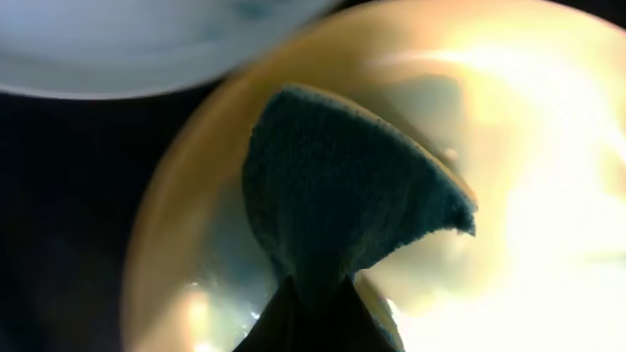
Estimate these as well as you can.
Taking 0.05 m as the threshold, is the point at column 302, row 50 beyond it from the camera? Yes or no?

Yes.

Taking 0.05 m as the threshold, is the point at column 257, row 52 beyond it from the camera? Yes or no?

Yes.

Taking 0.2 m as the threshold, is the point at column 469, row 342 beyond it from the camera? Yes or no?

No.

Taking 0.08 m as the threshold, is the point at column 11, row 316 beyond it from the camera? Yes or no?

Yes.

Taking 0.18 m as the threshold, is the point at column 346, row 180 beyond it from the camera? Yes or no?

No.

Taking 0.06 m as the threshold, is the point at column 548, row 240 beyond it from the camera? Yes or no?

Yes.

